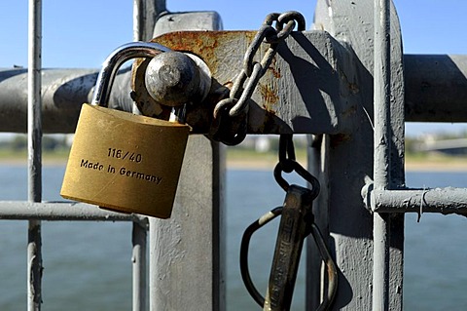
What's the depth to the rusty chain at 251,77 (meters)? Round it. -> 0.29 m.
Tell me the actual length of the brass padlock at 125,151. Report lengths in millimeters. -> 58 mm.
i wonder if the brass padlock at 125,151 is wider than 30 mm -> Yes.
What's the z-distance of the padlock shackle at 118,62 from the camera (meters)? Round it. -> 0.31 m.
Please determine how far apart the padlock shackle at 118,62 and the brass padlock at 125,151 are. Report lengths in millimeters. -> 37 mm.
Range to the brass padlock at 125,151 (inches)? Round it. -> 12 in.
